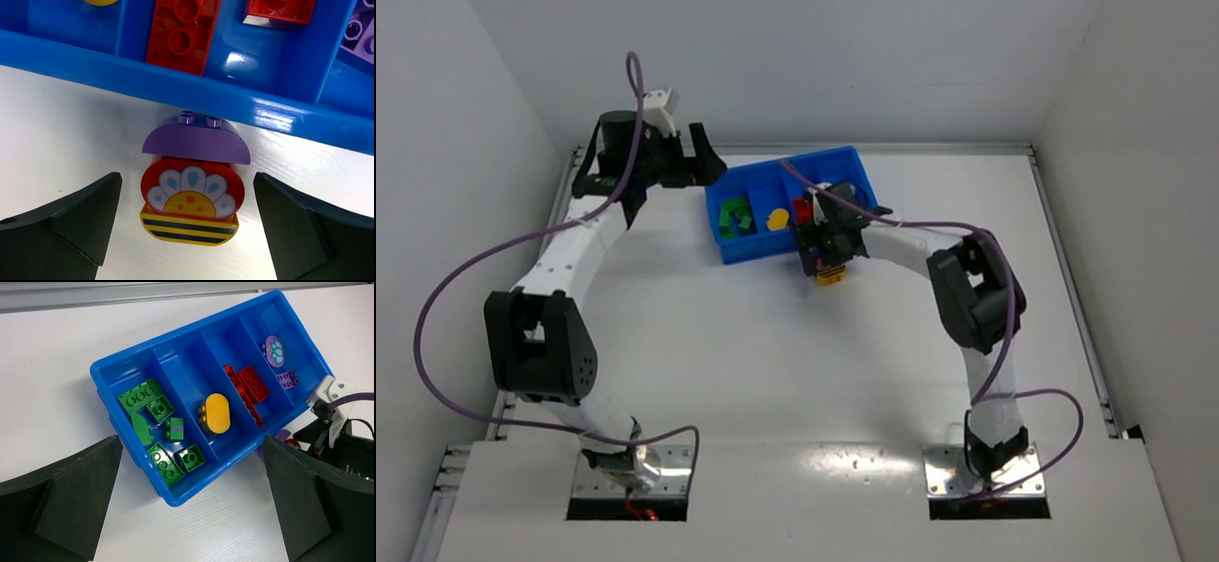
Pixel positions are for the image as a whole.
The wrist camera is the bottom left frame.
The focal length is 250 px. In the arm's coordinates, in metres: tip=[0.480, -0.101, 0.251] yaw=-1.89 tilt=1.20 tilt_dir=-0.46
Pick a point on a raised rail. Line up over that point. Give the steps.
Raised rail: pixel (187, 286)
Going straight down, the gripper lands at: (152, 464)
Error right in the picture ≈ 0.062 m
Error up in the picture ≈ 0.349 m
Picture right, in the arm's axes = (cos(yaw), sin(yaw)) = (cos(-1.89), sin(-1.89)) = (-0.314, -0.949)
Picture up, in the arm's axes = (-sin(yaw), cos(yaw)) = (0.949, -0.314)
Move = error right × picture right + error up × picture up = 0.062 × (-0.314, -0.949) + 0.349 × (0.949, -0.314) = (0.312, -0.168) m
New position = tip + move = (0.480, -0.101) + (0.312, -0.168) = (0.792, -0.269) m
Distance to move = √(0.312² + (-0.168)²) = 0.354 m
Already lined up (within 0.02 m)? 0.354 ≥ 0.02, so no
